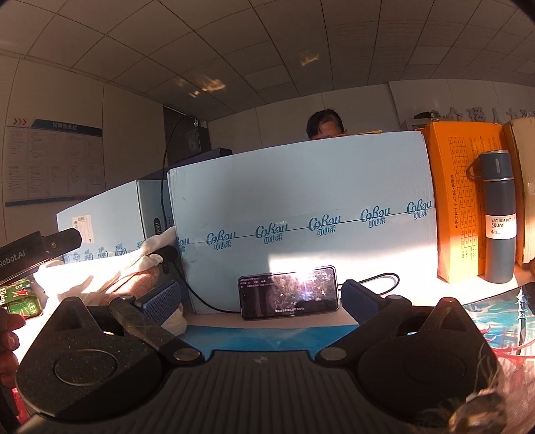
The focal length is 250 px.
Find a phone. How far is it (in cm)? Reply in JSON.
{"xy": [285, 294], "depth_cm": 39.7}
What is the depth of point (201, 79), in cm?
287.4
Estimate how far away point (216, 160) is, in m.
0.42
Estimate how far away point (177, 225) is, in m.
0.44
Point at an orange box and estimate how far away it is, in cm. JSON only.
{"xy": [454, 144], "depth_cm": 32.4}
